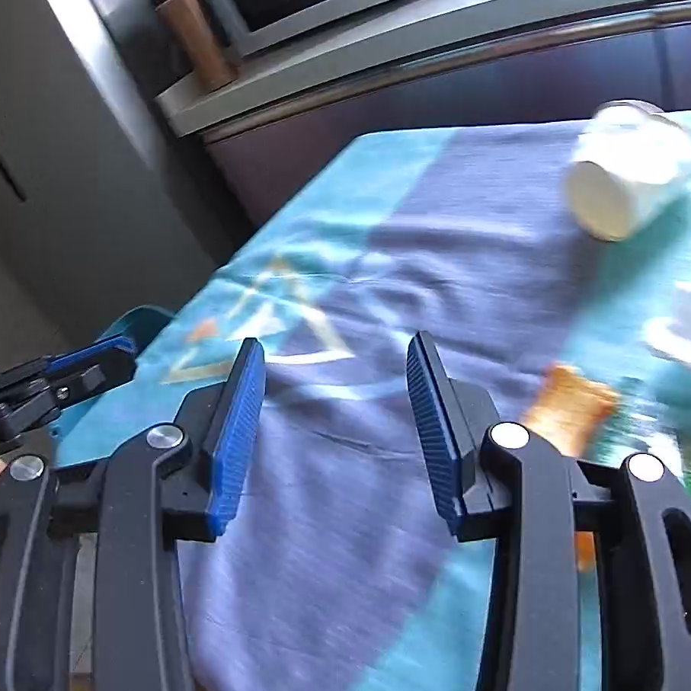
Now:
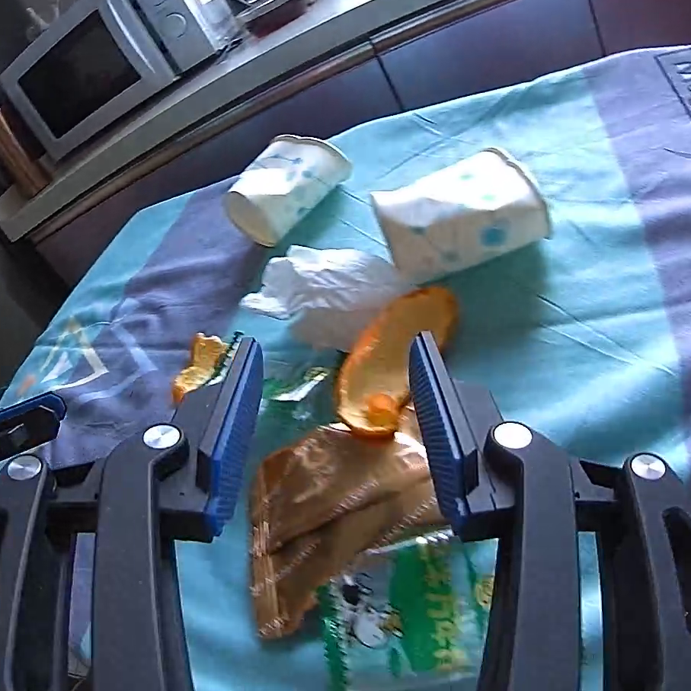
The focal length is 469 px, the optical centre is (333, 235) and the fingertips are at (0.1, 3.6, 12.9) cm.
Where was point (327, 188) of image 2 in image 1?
[683, 187]
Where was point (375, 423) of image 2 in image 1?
out of view
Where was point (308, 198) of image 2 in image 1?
[670, 194]
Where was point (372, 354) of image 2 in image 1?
out of view
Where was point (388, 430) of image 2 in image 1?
out of view
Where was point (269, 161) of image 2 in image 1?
[620, 131]
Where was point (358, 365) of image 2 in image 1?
out of view
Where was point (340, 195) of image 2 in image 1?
[690, 198]
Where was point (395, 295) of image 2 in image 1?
out of view
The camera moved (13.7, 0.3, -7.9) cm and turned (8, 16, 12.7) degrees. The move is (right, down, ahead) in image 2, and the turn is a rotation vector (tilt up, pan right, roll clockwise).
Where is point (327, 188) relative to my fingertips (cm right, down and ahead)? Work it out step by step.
Same point in image 1: (683, 187)
Lens distortion: too large to triangulate
Depth: about 35.0 cm
Right of the camera = (x - centre x) * depth / focal length = (327 - 333) * 35.0 / 469 = -0.4 cm
Down from the camera = (y - centre y) * depth / focal length = (188 - 235) * 35.0 / 469 = -3.5 cm
From the fingertips = (right, down, depth) - fingertips = (-0.4, -3.5, 35.0) - (0.1, 3.6, 12.9) = (-0.5, -7.1, 22.1) cm
Between the fingers? no
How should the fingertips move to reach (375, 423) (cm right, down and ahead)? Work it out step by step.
Same point in image 1: out of view, so can't triangulate
Depth: about 16.5 cm
Right of the camera: about 1.5 cm
Down from the camera: about 7.1 cm
From the fingertips = (right, down, depth) - fingertips = (1.5, 7.1, 16.5) - (0.1, 3.6, 12.9) = (1.4, 3.5, 3.6) cm
Between the fingers? no
